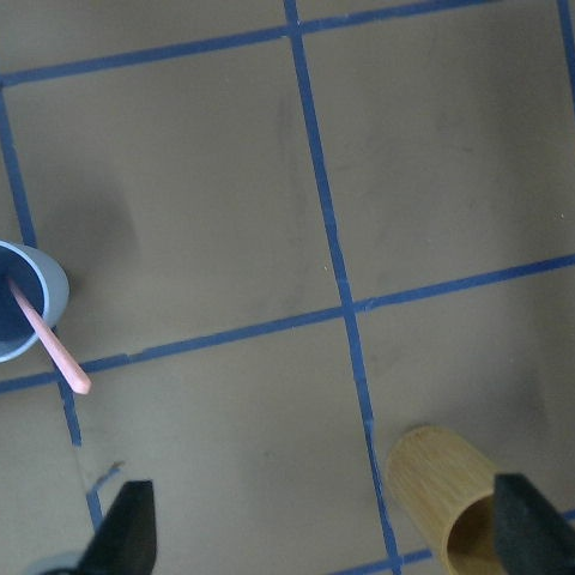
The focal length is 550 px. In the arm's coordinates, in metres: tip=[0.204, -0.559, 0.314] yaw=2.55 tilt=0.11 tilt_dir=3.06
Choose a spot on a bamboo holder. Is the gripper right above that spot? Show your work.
Bamboo holder: at (440, 478)
Where the gripper would land: (260, 341)
Gap right in the image ≈ 0.125 m
Gap up in the image ≈ -0.093 m
Image right, in the arm's axes = (cos(yaw), sin(yaw)) = (cos(2.55), sin(2.55)) = (-0.830, 0.558)
Image up, in the arm's axes = (-sin(yaw), cos(yaw)) = (-0.558, -0.830)
Move = gap right × image right + gap up × image up = 0.125 × (-0.830, 0.558) + (-0.093) × (-0.558, -0.830) = (-0.052, 0.147) m
New position = tip + move = (0.204, -0.559) + (-0.052, 0.147) = (0.152, -0.412) m
Distance to move = √((-0.052)² + 0.147²) = 0.156 m
Lined up (within 0.02 m)? 0.156 ≥ 0.02, so no
